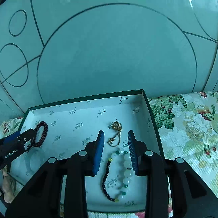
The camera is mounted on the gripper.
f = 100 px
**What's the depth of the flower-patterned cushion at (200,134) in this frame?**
~6 in.

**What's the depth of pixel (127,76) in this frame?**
~9 in.

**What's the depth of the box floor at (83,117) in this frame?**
~9 in.

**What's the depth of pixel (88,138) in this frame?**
~8 in.

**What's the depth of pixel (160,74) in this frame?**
~9 in.

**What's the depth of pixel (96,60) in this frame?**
~8 in.

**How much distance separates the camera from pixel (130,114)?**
~8 in.

